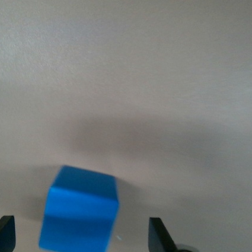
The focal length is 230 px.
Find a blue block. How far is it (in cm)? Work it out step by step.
Position in the image: (79, 220)
Opposite edges: (45, 205), (114, 221)
Apparent size = √((114 − 45)² + (221 − 205)²) = 71 px
Real size ≈ 5.0 cm
Depth = focal length × real size ÷ apparent size = 230 × 5.0 ÷ 71 = 16.2 cm
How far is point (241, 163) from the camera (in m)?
0.197
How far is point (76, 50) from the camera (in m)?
0.181
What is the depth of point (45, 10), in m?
0.176
